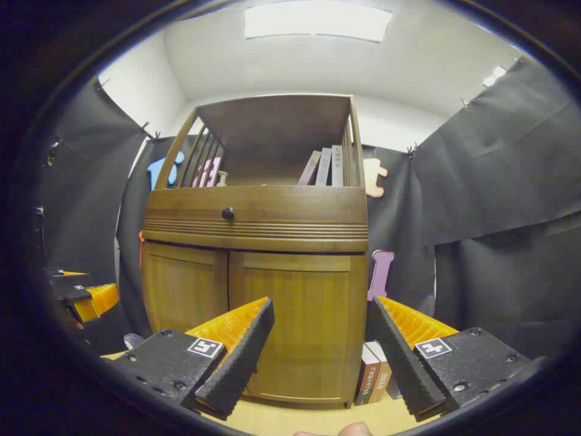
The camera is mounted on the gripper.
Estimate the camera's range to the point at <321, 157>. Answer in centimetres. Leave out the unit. 69.6
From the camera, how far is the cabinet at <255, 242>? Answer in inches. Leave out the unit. 14.9
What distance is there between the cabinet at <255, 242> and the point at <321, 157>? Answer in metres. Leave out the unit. 0.484
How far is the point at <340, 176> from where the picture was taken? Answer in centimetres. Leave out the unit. 64.7
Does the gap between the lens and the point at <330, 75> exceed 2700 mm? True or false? false
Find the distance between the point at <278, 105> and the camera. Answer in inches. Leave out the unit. 24.7
